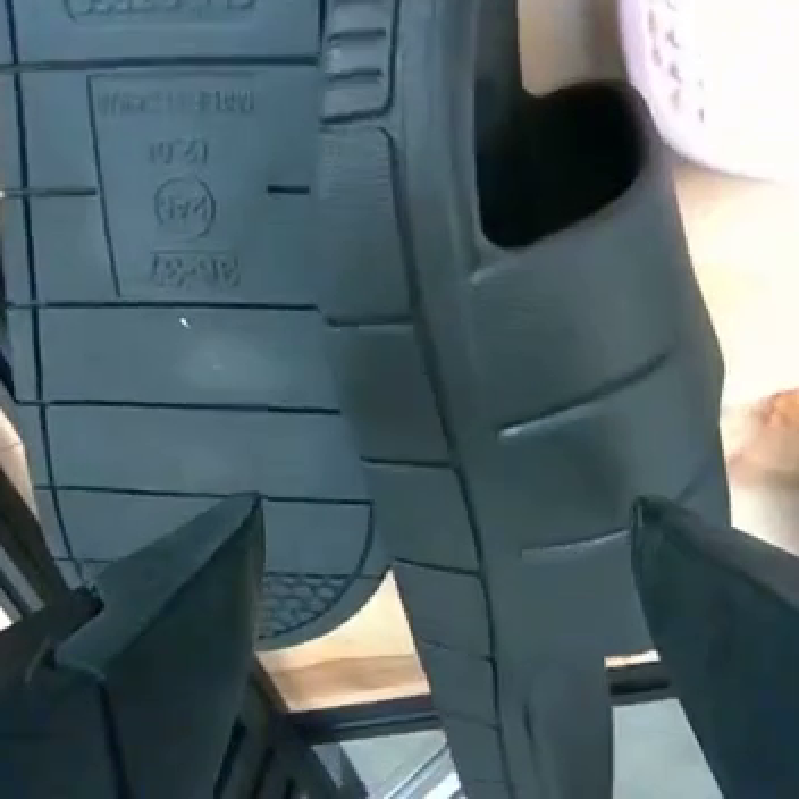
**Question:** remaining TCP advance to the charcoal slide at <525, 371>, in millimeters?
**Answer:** 9 mm

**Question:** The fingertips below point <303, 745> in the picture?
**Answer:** no

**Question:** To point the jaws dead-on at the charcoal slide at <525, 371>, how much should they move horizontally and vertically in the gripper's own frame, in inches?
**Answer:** right by 0.4 in; up by 0.8 in

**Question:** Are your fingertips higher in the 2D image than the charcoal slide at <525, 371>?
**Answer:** no

